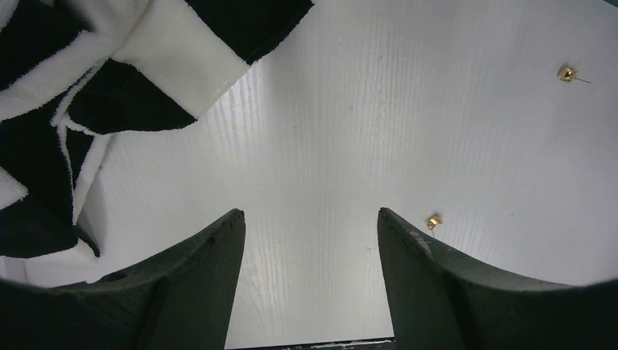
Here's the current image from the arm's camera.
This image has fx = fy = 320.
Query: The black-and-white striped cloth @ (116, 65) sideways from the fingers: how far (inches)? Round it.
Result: left by 4
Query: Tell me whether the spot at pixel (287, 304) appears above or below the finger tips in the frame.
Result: below
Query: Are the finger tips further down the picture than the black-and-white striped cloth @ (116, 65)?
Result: yes
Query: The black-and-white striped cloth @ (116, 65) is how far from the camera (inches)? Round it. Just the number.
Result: 7
